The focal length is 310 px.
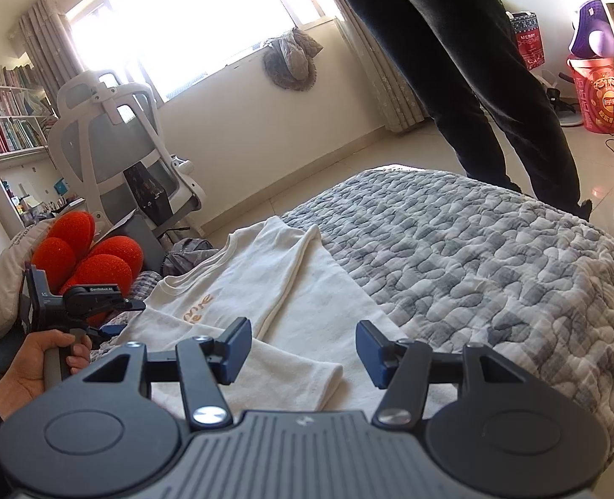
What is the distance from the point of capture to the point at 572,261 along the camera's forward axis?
15.7 centimetres

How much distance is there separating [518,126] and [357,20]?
1.89 m

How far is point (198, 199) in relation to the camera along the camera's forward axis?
1266mm

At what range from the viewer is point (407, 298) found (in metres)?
0.22

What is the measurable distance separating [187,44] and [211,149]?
888 millimetres

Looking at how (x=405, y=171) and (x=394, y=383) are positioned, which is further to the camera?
(x=405, y=171)

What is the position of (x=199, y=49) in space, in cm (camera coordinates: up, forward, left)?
(151.4, 193.0, 81.1)

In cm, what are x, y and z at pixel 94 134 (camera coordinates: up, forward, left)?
(41.2, 87.8, 75.9)

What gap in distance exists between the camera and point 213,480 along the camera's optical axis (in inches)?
1.52

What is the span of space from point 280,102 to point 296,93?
13.7 centimetres

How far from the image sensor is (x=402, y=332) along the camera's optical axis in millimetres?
187

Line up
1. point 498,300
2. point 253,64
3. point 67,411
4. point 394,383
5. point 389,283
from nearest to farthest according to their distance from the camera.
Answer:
point 67,411 < point 394,383 < point 498,300 < point 389,283 < point 253,64

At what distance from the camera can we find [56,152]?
0.81m

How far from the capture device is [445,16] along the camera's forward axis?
1.365 feet

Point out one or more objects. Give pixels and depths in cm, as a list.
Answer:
- grey-and-white pebble-quilted bedspread (490, 256): 21.0 cm

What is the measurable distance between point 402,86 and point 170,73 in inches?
67.97

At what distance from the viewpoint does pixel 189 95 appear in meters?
2.02

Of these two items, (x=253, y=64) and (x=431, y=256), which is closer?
(x=431, y=256)
